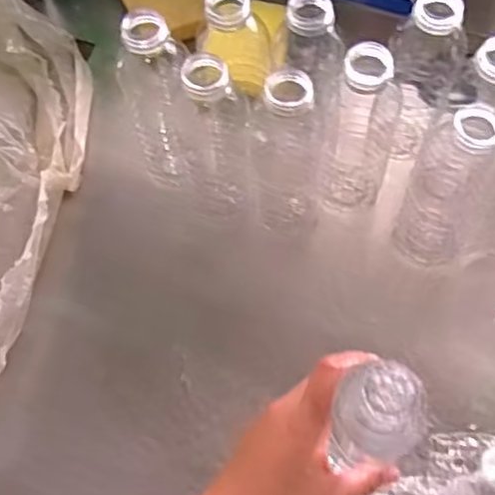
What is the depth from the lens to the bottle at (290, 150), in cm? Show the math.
Edges: (286, 68), (286, 232)
Physical size parallel to the image plane ≈ 12.7 cm
Size in pixels = 232 - 68 = 164 px
Focal length ≈ 670 px
Depth = focal length × physical size / size in pixels = 670 × 12.7 / 164 = 51.9 cm
